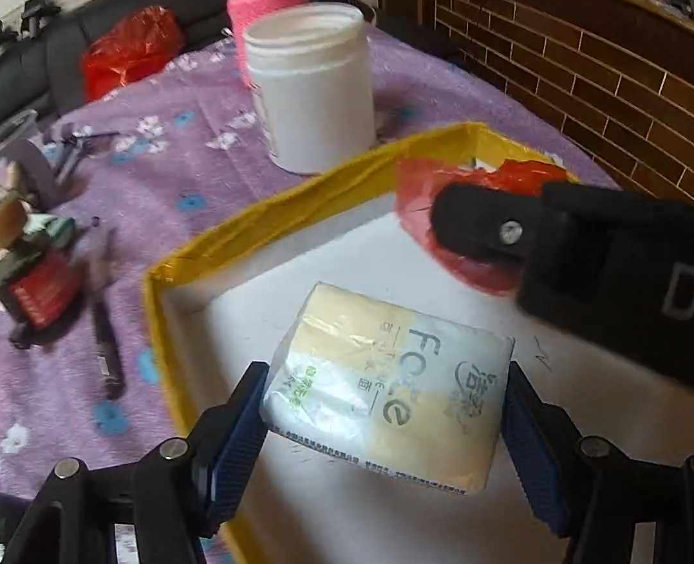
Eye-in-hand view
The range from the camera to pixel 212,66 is 16.4 in.
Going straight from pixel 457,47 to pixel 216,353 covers 44.4 in.
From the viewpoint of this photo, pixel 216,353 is 7.8 in away.
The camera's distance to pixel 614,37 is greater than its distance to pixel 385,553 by 15.2 in.
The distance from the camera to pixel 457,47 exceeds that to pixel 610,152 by 11.5 in.
